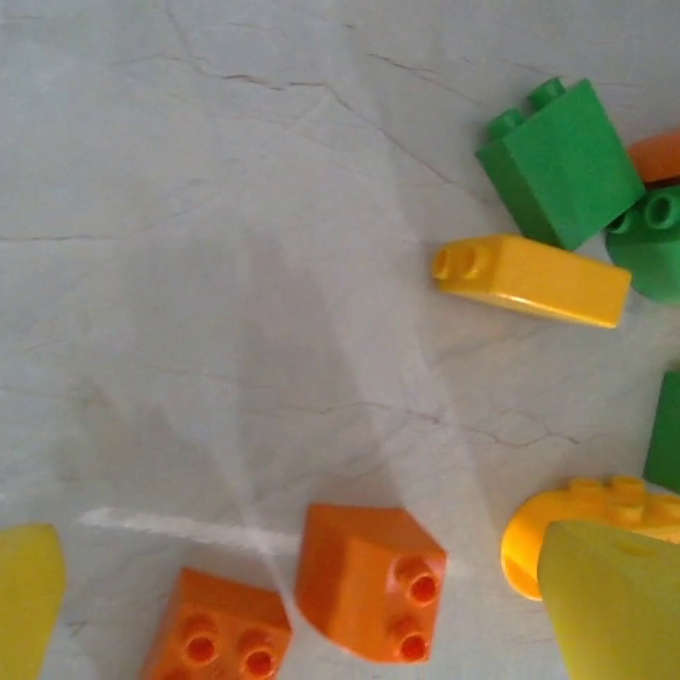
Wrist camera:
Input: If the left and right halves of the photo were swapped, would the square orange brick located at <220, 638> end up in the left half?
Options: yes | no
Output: no
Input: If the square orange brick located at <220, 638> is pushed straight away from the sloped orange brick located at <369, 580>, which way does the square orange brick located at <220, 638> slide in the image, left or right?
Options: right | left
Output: left
